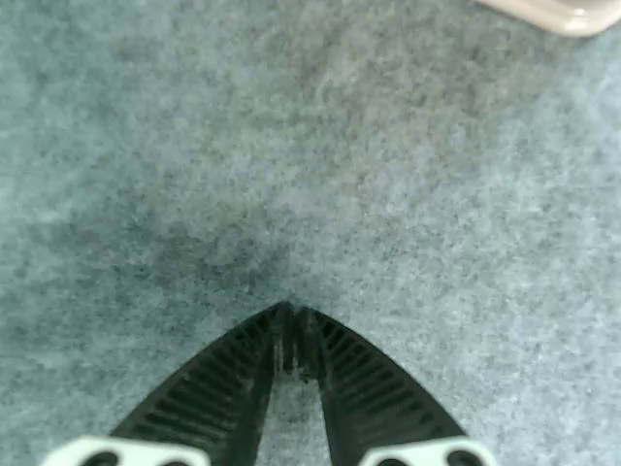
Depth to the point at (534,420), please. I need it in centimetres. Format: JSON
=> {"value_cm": 14.5}
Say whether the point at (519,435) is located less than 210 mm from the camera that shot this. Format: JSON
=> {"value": true}
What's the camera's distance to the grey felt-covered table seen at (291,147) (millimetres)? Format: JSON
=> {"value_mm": 144}
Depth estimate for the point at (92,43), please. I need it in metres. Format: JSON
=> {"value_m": 0.143}
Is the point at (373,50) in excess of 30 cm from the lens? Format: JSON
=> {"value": false}
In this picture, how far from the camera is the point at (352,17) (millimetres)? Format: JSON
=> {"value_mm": 143}
